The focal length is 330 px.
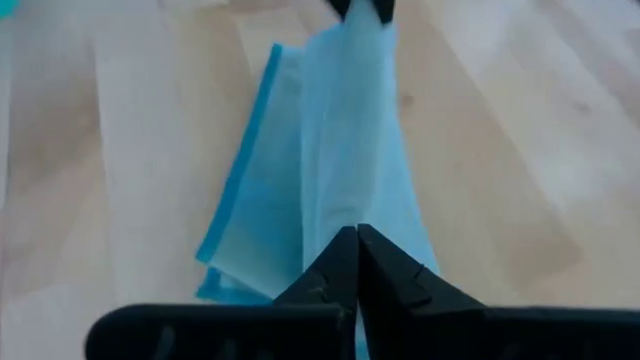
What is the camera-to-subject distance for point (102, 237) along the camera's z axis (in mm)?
166

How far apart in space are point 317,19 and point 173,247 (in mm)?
185

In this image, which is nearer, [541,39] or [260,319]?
[260,319]

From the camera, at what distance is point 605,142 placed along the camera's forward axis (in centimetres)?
21.0

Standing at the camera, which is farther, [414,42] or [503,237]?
[414,42]

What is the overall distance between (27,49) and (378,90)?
0.23 m

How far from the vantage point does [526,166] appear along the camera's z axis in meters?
0.20

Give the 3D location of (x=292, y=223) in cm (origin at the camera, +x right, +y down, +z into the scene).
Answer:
(-1.4, 2.3, 17.3)

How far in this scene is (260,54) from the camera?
0.23m

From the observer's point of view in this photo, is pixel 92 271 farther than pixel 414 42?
No

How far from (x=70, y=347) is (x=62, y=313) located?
0.02 m

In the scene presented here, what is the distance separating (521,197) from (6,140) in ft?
0.96

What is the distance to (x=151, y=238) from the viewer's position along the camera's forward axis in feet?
0.55

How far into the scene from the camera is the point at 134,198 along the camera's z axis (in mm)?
176

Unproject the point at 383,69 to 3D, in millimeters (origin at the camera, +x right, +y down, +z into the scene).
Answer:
(23, -41, 123)

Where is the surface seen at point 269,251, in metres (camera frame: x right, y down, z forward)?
(-0.025, 0.036, 0.167)

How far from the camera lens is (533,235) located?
17.9 cm

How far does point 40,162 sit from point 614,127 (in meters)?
0.35

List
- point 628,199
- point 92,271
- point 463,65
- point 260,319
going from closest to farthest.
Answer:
point 260,319, point 92,271, point 628,199, point 463,65

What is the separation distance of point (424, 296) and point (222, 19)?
24.1cm

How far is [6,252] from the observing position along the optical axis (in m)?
0.16

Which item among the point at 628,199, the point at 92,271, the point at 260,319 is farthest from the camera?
the point at 628,199

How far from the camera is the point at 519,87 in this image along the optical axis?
0.745 feet
